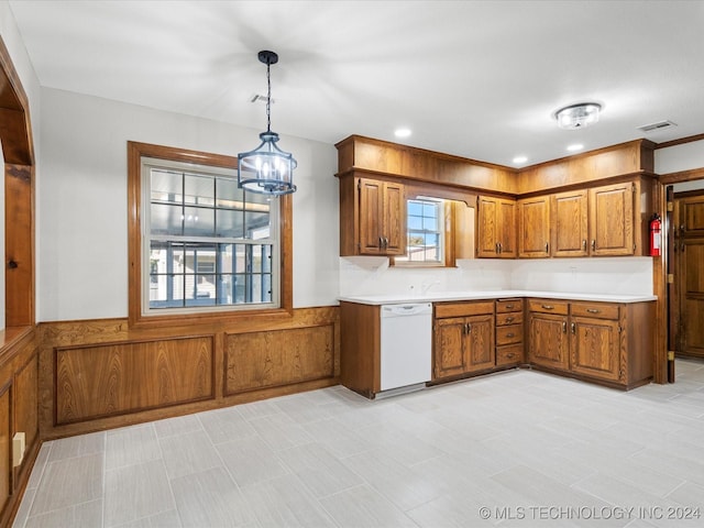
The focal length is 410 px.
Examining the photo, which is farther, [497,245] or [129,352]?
[497,245]

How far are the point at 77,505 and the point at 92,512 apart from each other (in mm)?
131

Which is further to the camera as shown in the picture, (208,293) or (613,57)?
(208,293)

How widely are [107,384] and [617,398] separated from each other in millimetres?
4432

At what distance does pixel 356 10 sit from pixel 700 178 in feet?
13.0

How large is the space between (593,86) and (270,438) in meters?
3.48

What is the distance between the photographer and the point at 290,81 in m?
2.91

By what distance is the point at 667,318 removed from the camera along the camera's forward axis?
4316 millimetres

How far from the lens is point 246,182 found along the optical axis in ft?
8.36

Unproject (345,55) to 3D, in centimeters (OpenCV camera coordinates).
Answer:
(-4, -130, 255)

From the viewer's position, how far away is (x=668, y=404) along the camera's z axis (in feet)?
12.0

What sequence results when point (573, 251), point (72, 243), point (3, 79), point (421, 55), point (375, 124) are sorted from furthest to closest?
point (573, 251) > point (375, 124) > point (72, 243) > point (421, 55) > point (3, 79)

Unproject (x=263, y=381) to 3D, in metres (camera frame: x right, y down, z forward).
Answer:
(-0.84, 1.11, 3.87)

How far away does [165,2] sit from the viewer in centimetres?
206

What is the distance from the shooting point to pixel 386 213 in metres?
4.29

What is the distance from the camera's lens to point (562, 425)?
3184mm

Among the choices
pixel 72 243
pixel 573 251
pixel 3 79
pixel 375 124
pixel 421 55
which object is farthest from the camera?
pixel 573 251

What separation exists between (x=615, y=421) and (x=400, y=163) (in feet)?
9.90

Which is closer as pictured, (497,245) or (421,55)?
(421,55)

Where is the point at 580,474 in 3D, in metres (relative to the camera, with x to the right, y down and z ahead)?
(1.36, 1.25, 2.43)

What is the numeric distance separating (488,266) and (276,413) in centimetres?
353

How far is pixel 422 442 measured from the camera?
9.46 ft

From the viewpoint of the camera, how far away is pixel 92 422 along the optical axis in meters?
3.11
